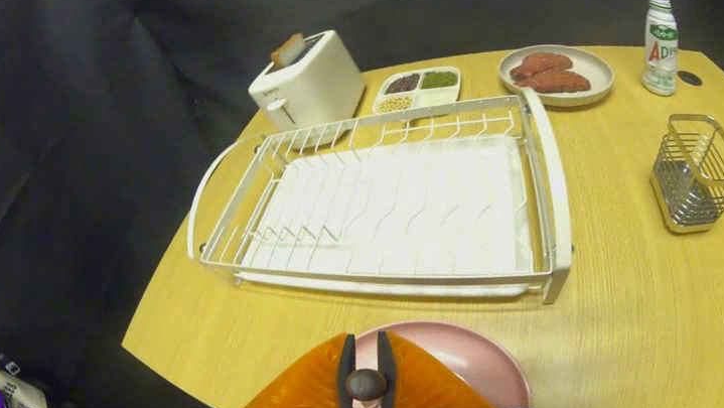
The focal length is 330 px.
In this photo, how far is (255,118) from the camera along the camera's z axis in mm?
758

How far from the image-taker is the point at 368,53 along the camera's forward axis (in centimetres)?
69.0

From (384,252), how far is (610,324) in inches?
9.78

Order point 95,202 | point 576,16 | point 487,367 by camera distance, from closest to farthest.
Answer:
point 487,367
point 576,16
point 95,202

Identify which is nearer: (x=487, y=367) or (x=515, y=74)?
(x=487, y=367)

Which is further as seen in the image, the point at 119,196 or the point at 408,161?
the point at 119,196

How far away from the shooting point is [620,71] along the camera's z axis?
409 mm

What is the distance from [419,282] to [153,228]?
820mm

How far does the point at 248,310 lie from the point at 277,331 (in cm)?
6.0

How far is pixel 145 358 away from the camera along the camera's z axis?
378 mm

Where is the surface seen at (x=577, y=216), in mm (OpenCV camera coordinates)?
(226, 14, 295)

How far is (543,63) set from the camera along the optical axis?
1.512 feet

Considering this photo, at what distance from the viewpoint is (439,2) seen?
55.6cm

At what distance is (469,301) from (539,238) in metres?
0.102

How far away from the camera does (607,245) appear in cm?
25.8

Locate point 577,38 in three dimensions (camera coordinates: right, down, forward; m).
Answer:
(0.472, -0.422, 0.524)

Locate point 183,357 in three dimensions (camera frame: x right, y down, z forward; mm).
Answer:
(-244, 237, 355)

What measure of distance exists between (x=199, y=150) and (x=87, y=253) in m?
0.486

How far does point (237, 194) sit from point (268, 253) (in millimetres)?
99

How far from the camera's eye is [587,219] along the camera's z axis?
28.7 centimetres

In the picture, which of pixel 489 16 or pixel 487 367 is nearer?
pixel 487 367

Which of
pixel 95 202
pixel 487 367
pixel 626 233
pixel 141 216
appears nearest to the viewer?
pixel 487 367

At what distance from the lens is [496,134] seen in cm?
40.6
